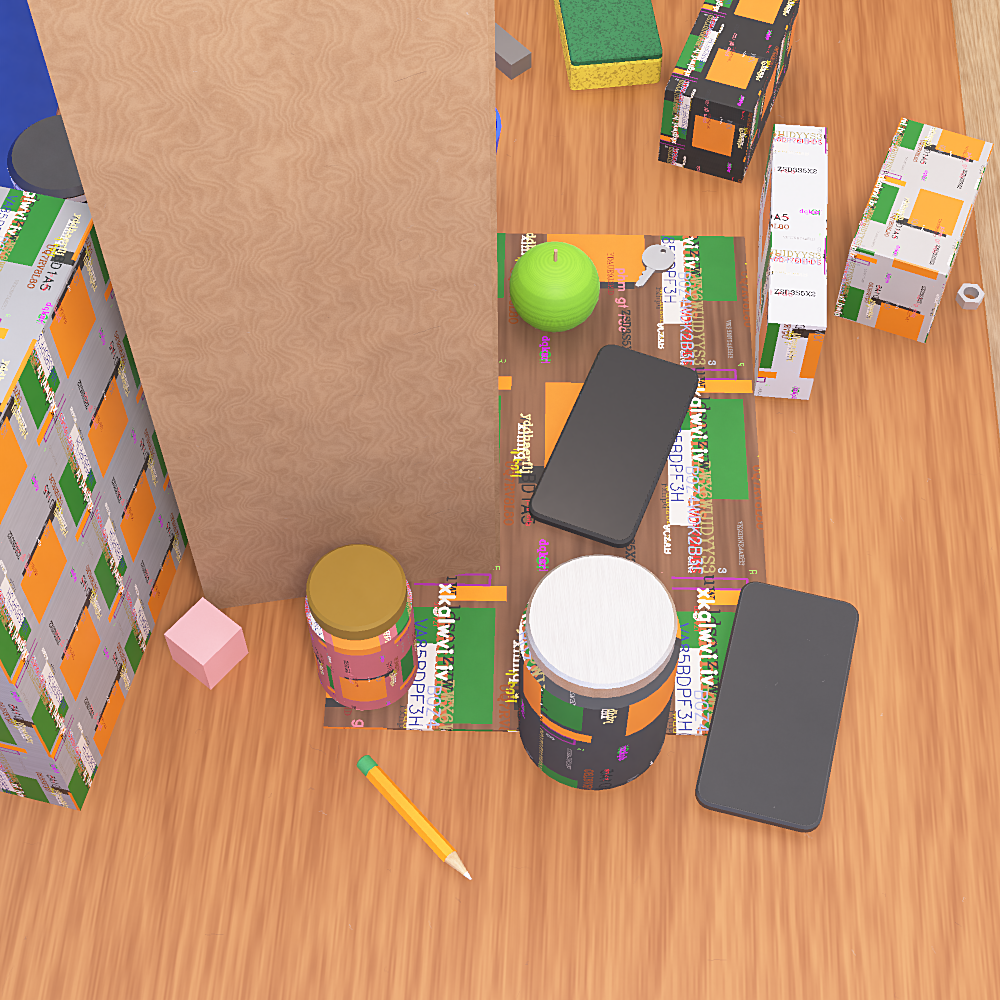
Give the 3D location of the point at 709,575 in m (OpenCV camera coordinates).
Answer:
(0.131, 0.047, 1.137)

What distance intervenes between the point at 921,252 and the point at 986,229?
113.3 centimetres

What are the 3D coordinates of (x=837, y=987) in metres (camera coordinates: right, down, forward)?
(0.187, 0.270, 1.002)

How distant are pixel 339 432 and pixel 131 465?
4.97 inches

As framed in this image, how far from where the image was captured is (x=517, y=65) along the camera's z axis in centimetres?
135.9

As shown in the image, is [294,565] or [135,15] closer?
[135,15]

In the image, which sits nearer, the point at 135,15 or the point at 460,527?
the point at 135,15

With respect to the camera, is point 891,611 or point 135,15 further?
point 891,611

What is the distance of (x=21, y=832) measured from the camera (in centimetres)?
105.3

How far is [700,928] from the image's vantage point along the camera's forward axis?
1.020 metres

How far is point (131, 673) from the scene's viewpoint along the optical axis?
3.602 feet

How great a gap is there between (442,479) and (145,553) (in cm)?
18.6

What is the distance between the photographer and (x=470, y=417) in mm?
993

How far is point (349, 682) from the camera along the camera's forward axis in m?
1.053

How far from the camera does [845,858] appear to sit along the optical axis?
1042 millimetres

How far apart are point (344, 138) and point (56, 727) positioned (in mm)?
385

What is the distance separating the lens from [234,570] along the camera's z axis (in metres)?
1.090
